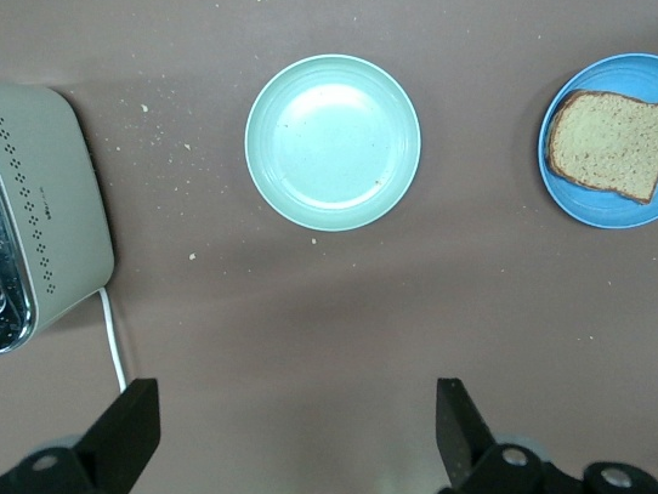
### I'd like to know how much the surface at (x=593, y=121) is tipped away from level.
2°

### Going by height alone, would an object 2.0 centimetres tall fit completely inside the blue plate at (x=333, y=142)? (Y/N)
N

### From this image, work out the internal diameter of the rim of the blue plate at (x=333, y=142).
18.5 centimetres

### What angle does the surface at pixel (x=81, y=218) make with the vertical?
2°

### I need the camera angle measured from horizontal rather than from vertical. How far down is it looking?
75°

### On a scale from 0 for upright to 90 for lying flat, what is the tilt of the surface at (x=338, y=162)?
90°

